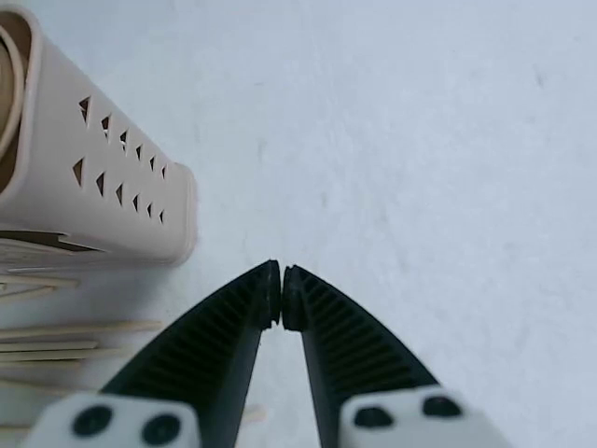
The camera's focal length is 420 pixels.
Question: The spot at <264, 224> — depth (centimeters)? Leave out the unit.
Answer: 28.7

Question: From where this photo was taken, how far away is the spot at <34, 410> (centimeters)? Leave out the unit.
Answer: 27.6

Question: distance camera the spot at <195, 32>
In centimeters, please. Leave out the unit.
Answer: 32.7

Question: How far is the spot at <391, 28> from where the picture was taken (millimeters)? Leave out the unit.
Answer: 309

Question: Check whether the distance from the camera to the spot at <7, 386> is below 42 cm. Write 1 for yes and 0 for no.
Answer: 1

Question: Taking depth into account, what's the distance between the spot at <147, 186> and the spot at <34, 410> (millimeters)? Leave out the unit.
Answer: 175

